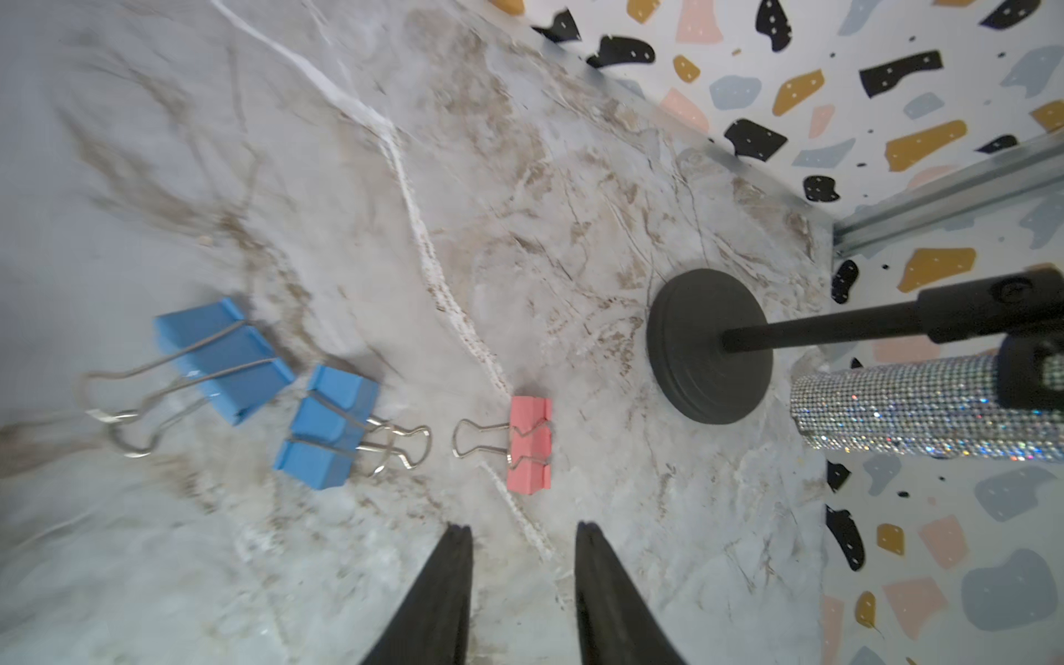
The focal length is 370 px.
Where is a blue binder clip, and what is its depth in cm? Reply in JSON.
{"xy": [334, 419], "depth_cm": 17.8}
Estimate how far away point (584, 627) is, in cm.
8.6
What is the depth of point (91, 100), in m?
0.18
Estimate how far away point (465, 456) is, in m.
0.22
